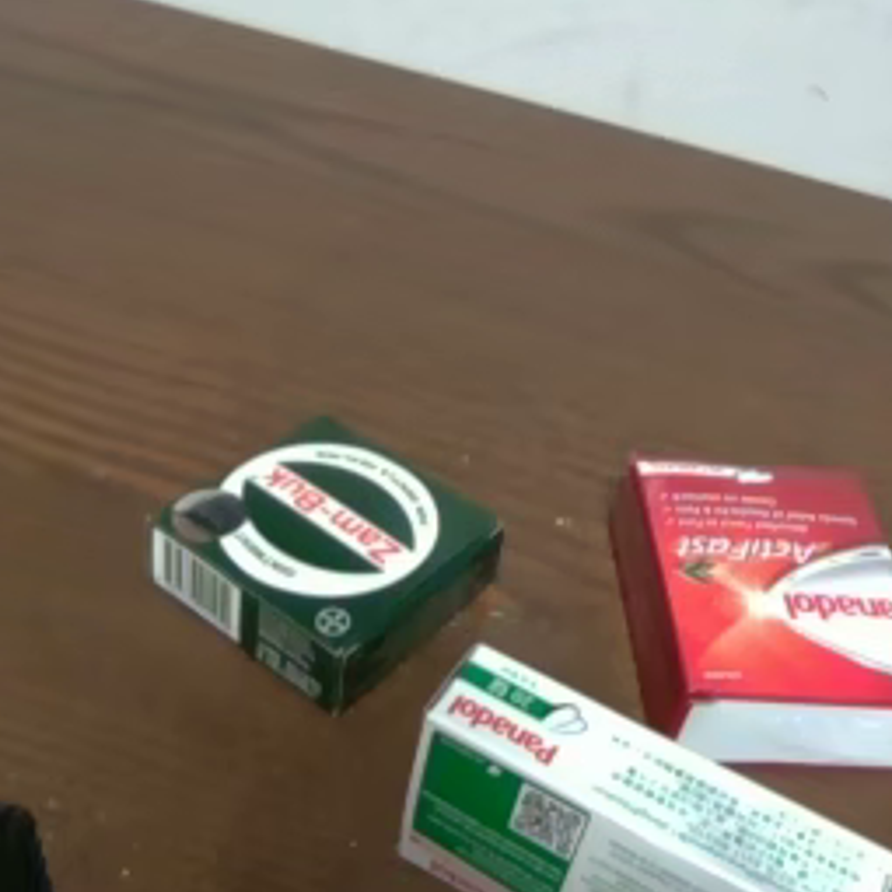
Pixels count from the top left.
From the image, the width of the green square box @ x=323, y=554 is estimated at 6.6 cm.
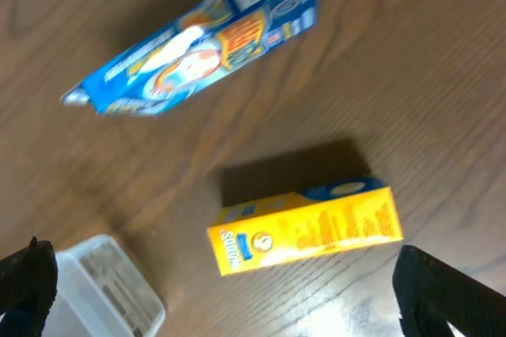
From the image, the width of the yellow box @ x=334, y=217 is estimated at 5.2 cm.
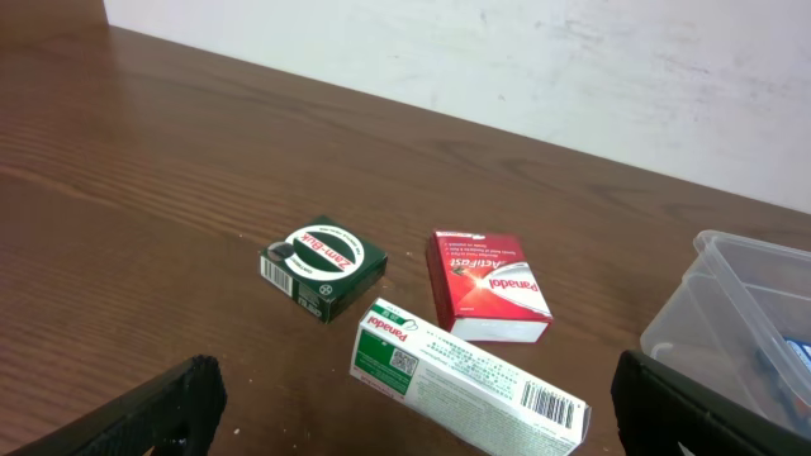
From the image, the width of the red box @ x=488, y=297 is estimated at 7.7 cm.
